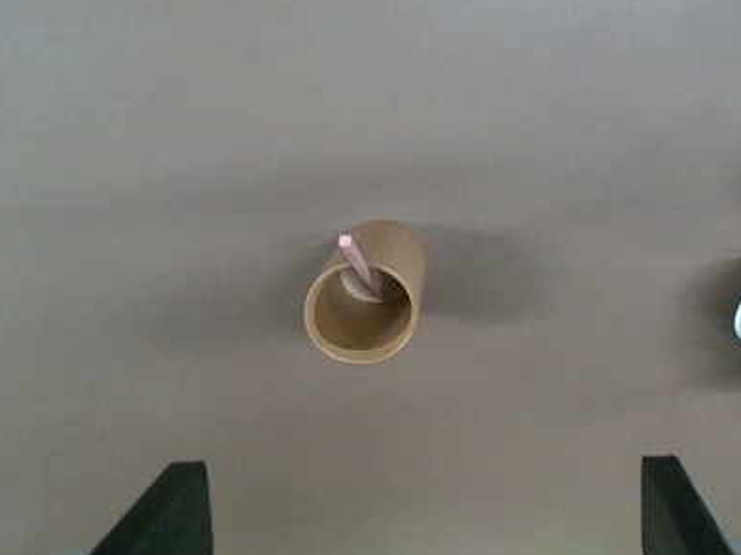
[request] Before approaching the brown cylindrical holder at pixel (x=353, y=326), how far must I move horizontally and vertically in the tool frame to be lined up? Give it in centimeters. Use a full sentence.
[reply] The alignment correction needed for the brown cylindrical holder at pixel (x=353, y=326) in the gripper's frame is 8.5 centimetres to the left and 8.9 centimetres down.
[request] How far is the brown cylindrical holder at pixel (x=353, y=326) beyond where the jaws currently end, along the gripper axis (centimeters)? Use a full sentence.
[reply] The brown cylindrical holder at pixel (x=353, y=326) lies ahead of the gripper tips, along the gripper axis, by 41.7 centimetres.
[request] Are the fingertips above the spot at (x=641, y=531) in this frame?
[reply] Yes.
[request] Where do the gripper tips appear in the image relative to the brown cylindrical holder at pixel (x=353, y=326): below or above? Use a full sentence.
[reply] In the image, the gripper tips are below the brown cylindrical holder at pixel (x=353, y=326).
